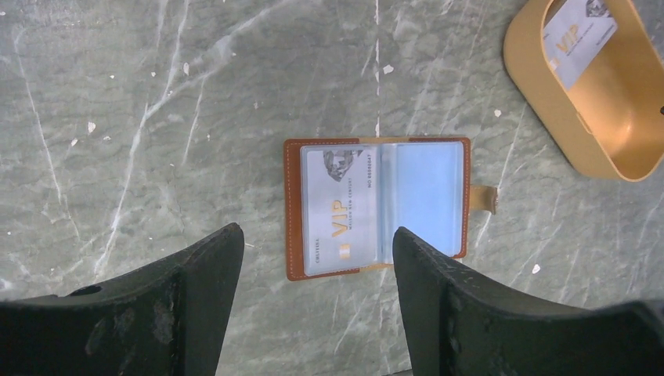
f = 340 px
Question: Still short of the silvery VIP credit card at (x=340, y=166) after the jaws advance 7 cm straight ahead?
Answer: Yes

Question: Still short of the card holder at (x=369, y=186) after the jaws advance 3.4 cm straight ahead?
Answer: Yes

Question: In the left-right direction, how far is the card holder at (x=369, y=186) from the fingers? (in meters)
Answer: Right: 0.035 m

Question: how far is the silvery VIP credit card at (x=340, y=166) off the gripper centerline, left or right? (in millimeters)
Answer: Right: 12 mm

